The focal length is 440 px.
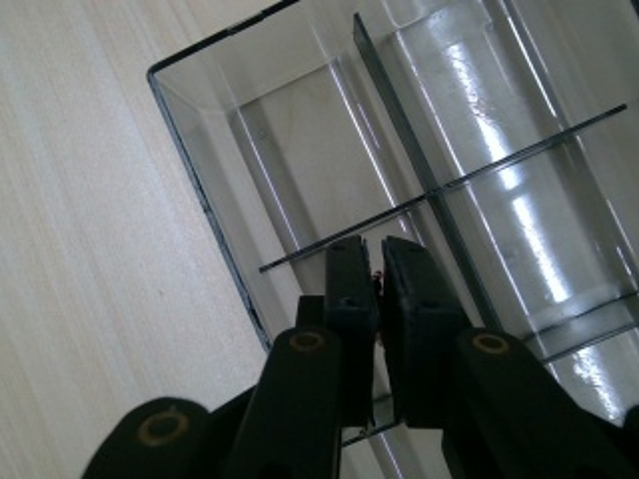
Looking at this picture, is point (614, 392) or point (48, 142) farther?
point (48, 142)

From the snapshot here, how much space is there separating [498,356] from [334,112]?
0.381ft

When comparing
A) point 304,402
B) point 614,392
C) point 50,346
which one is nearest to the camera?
point 304,402

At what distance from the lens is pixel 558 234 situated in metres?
0.149

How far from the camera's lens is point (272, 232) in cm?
16.1

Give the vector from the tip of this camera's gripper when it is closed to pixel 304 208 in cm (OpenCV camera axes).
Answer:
(-1.7, -1.8, 4.7)

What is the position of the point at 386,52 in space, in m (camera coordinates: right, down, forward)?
(0.024, -0.068, 0.156)

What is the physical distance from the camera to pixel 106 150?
0.555ft

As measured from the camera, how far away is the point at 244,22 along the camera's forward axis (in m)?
0.115

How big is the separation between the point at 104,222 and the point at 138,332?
0.146 ft

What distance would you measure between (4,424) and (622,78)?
26.3 cm

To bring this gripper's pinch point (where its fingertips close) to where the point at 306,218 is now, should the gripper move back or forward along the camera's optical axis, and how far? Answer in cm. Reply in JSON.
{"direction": "forward", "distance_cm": 4.7}

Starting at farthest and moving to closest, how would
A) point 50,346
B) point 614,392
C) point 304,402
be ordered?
1. point 50,346
2. point 614,392
3. point 304,402

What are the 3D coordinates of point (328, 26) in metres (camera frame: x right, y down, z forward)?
(0.003, -0.078, 0.158)

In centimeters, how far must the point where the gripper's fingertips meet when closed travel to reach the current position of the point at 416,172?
5.7

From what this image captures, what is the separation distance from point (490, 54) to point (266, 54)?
8.0 centimetres

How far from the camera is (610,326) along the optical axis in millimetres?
147

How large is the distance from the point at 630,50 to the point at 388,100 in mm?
84

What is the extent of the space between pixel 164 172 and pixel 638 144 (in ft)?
0.557

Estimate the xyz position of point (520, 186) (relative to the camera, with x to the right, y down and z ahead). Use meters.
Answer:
(0.071, -0.019, 0.150)

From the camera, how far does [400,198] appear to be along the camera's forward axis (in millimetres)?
155

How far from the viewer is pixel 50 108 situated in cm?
17.2

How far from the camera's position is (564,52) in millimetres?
148

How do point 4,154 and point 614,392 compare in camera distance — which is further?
point 4,154

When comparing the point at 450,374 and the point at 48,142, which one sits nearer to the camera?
the point at 450,374

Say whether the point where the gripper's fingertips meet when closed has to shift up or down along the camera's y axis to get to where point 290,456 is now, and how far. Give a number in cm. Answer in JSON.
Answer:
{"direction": "down", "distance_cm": 1.7}

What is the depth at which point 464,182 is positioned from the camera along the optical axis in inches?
6.01
